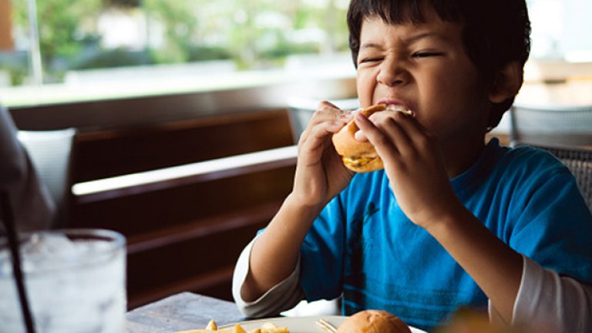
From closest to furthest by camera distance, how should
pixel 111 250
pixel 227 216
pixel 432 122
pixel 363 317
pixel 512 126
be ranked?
pixel 111 250
pixel 363 317
pixel 432 122
pixel 512 126
pixel 227 216

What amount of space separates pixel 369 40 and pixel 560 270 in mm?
519

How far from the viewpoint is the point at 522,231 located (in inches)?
46.0

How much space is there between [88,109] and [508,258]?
10.8 feet

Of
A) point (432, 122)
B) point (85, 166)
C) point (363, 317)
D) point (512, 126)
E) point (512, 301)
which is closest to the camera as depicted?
point (363, 317)

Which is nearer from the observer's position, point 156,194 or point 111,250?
point 111,250

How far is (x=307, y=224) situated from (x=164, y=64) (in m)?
3.65

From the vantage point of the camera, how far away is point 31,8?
3971 millimetres

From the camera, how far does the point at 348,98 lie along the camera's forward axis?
5758mm

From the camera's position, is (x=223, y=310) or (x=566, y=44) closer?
(x=223, y=310)

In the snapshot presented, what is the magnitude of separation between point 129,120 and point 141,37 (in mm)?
675

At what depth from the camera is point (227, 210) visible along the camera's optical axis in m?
4.52

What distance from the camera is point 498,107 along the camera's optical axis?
142 centimetres

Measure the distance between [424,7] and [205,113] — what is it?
3.47m

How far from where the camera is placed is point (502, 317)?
106 centimetres

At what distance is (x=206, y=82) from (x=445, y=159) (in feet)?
12.3

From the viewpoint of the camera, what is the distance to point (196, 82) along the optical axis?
4.84 m

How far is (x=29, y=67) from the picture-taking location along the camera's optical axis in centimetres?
396

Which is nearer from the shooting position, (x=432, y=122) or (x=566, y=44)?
(x=432, y=122)

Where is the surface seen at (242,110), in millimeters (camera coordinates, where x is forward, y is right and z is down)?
(4895, -370, -386)

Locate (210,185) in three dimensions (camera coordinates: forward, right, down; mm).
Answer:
(4348, -523, 116)

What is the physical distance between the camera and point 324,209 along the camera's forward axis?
1.43m

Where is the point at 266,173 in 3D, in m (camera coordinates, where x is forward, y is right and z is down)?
(4.71, -0.20, 0.04)
